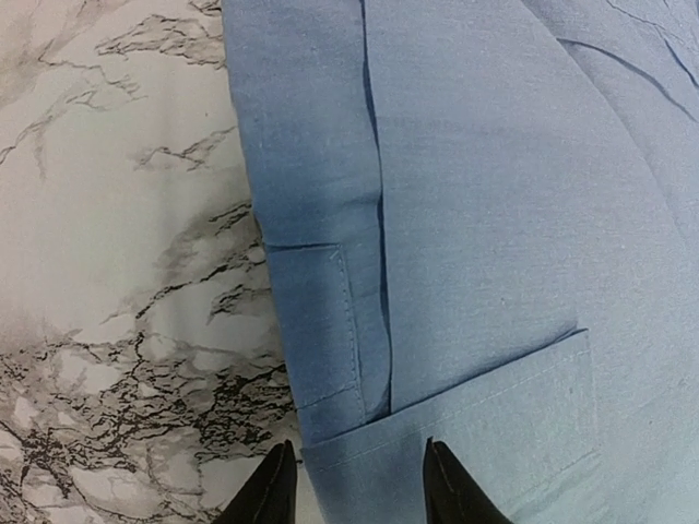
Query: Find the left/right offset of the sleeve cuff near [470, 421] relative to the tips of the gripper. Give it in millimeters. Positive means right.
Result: 37
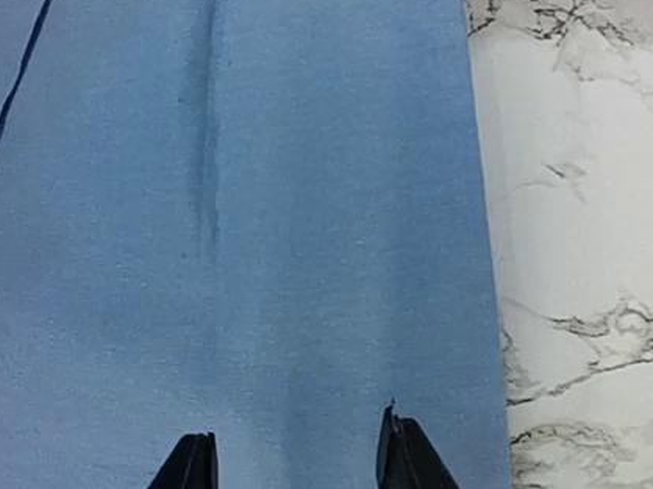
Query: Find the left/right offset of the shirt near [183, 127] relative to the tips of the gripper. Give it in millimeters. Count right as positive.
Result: -34
